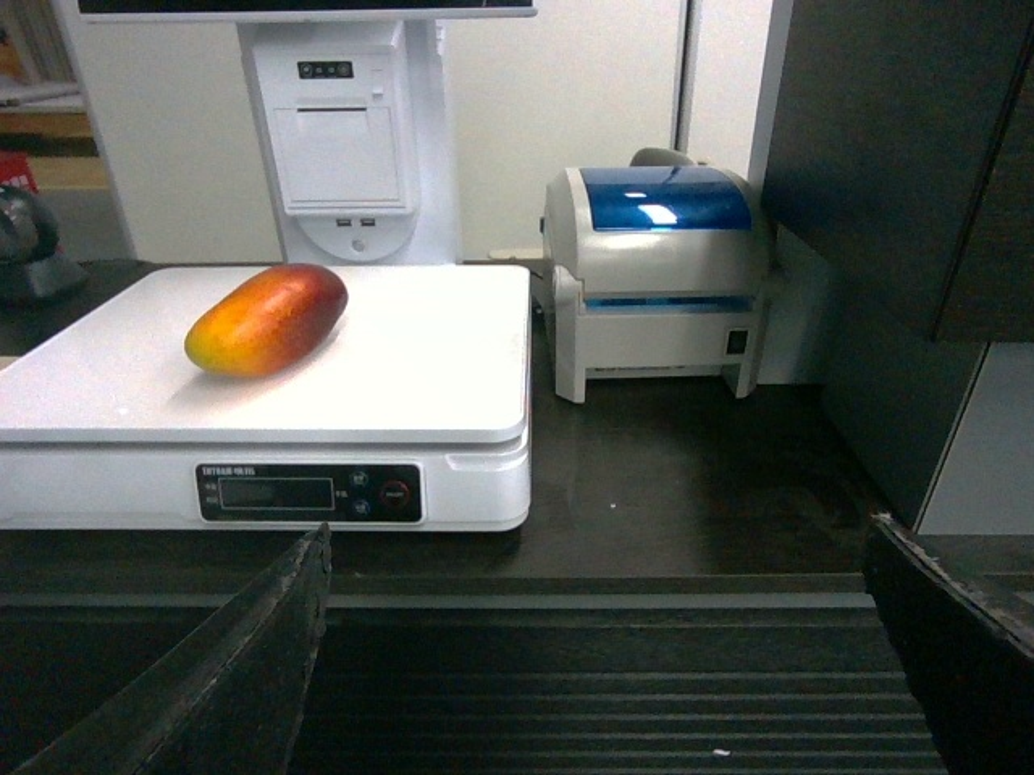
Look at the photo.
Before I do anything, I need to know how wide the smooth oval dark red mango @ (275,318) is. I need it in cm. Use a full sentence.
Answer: A grasp on the smooth oval dark red mango @ (275,318) requires a jaw opening of about 5.7 cm.
